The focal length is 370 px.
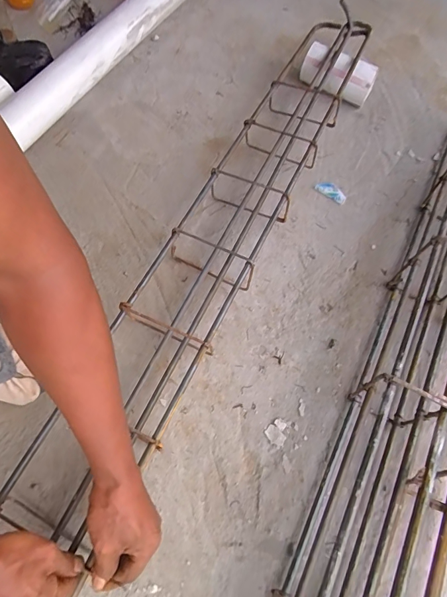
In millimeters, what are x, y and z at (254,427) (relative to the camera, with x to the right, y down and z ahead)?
(45, 185, 528)

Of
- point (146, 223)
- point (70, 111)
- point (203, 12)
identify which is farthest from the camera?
point (203, 12)

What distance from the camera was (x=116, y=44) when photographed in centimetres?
82.3

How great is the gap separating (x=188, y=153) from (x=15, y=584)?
2.356ft

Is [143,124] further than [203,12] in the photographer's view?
No

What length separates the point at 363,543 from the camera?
46.3cm

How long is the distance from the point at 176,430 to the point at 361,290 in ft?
1.244

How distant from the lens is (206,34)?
3.231ft

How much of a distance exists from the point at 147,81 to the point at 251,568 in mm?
970

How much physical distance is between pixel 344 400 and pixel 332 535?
17.7 centimetres

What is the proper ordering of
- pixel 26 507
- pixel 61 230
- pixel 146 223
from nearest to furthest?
pixel 61 230 < pixel 26 507 < pixel 146 223

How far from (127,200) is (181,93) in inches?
13.19

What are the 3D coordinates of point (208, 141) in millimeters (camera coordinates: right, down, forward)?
(-33, -334, 786)

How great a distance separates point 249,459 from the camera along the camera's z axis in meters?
0.509

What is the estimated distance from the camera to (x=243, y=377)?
0.559 metres

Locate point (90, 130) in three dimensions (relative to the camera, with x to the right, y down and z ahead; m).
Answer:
(-0.281, -0.354, 0.775)

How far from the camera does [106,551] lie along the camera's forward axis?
34.8cm

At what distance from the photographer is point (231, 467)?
0.504 meters

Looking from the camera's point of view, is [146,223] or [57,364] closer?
[57,364]

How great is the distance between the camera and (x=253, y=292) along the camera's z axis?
0.622m

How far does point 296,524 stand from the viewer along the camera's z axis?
477 millimetres

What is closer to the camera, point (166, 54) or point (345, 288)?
point (345, 288)

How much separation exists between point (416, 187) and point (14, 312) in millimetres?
747
